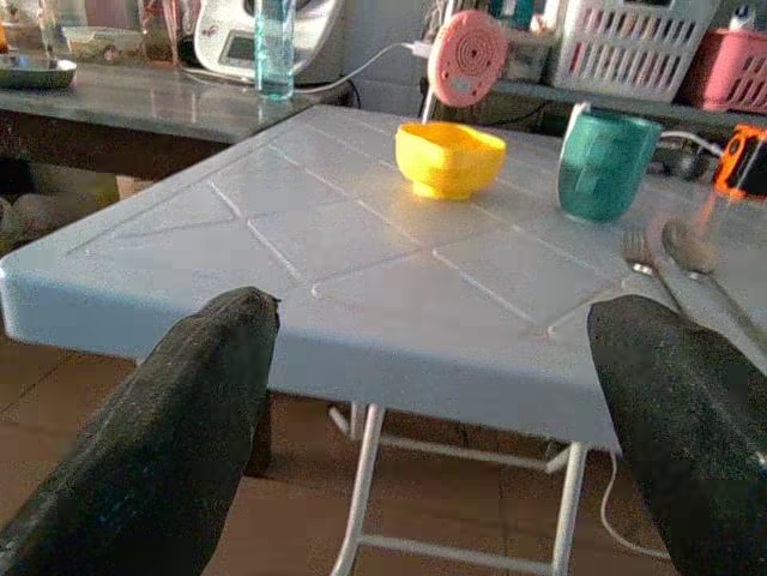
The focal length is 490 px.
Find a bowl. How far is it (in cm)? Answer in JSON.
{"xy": [447, 156], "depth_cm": 40.8}
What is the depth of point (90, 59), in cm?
100.4
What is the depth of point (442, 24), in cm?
82.1
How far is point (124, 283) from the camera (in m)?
0.260
